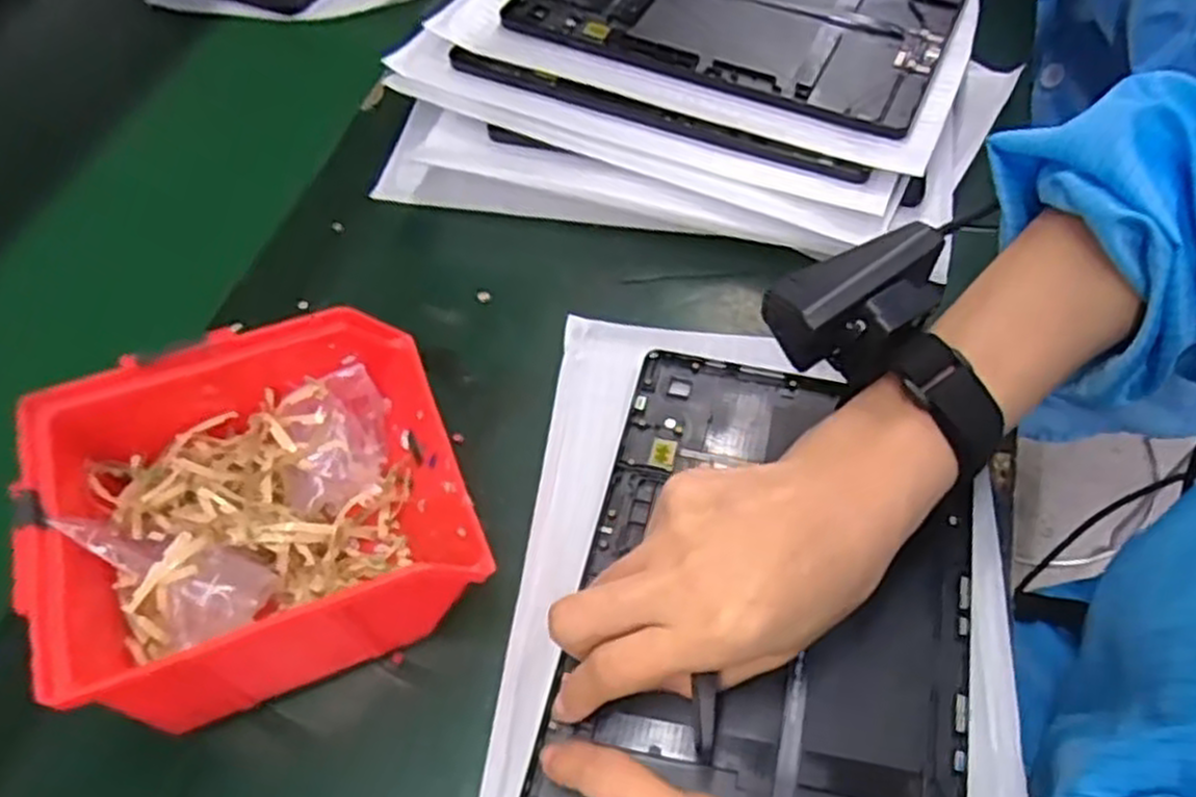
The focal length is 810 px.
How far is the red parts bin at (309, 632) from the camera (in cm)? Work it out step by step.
Opposite edges: (12, 603), (452, 442)
Physical size ≈ 17.6 cm
Apparent size = √((452 - 12)² + (603 - 442)²) = 469 px
Depth = focal length × physical size / apparent size = 810 × 17.6 / 469 = 30.4 cm
